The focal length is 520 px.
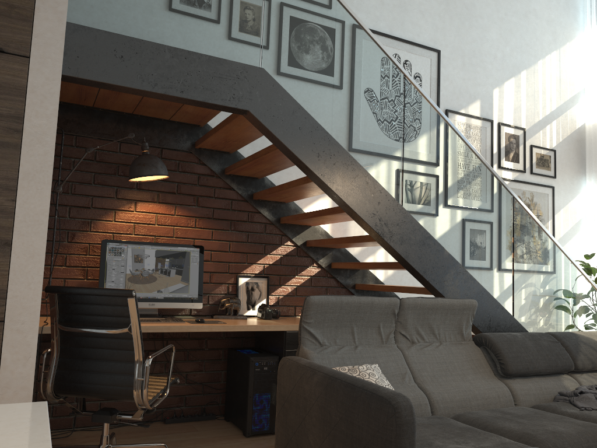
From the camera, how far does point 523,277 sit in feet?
12.8

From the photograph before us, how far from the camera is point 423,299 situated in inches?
126

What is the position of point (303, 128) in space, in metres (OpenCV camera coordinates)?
(0.03, -0.57, 3.07)

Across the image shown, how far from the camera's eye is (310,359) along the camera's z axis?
2773mm

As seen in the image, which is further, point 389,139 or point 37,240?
point 389,139

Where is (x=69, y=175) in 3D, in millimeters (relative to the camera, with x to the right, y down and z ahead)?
(-1458, -310, 3294)

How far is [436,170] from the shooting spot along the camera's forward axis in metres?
3.58

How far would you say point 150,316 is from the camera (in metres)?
3.70

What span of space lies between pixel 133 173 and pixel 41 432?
2.84m

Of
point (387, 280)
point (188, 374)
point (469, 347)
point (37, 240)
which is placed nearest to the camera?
point (37, 240)

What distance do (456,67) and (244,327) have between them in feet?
11.7

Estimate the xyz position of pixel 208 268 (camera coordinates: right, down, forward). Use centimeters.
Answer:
(-69, 34, 398)

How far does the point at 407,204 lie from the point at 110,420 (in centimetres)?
218

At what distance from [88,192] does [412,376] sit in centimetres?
249

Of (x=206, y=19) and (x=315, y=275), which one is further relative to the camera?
(x=315, y=275)

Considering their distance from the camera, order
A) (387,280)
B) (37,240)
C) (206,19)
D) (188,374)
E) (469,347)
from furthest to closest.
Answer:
(387,280)
(188,374)
(469,347)
(206,19)
(37,240)

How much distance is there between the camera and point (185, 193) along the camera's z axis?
395cm

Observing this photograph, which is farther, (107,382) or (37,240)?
(107,382)

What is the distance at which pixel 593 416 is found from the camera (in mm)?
2766

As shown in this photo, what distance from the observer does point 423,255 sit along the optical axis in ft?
11.2

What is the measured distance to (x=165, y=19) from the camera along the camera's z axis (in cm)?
278

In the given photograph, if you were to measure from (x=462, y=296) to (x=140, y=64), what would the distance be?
2503 mm

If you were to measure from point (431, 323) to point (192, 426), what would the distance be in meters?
1.82
